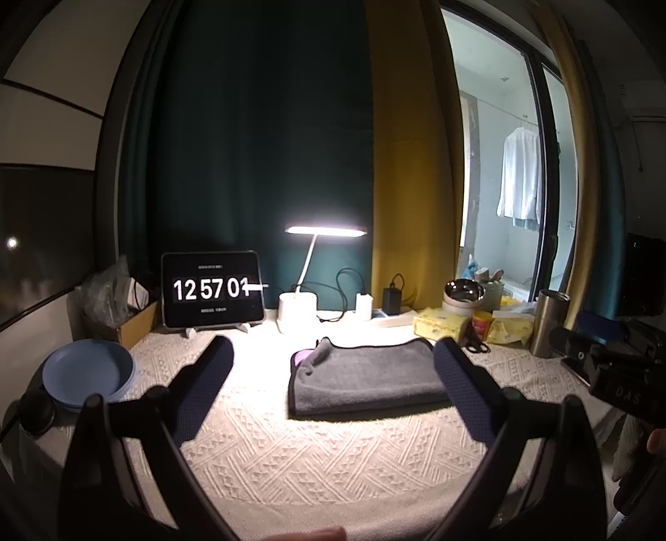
- Please report the distance between the lens and the surface at <354, 304>. No need to be exact.
- ~69 centimetres
- Is the surface at <245, 166> in excess of 30 centimetres from the lens?
- Yes
- In this picture, how far from the camera is the surface at <321, 363>? No need to be exact.
- ~45 centimetres
- Is the surface at <207, 305> at less than 30 centimetres from the camera?
- No
- Distance from the surface at <315, 178> to the surface at <321, 363>? No need to be exact.
- ~42 centimetres
- What is the depth value of the surface at <324, 488>? No need to be exact.
- ~20 centimetres
- How far is the surface at <207, 305> away from the surface at <354, 304>? No need to be exact.
- ~38 centimetres
